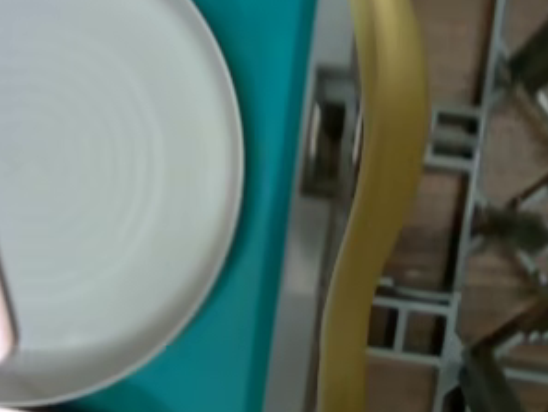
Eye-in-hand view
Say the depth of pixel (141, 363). 23.2 cm
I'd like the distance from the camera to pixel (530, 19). 20.9 cm
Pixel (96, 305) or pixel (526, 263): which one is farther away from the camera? pixel (96, 305)
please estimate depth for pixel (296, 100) 23.0 cm
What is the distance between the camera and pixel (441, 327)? 21.2 cm
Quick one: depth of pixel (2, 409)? 23.6 cm
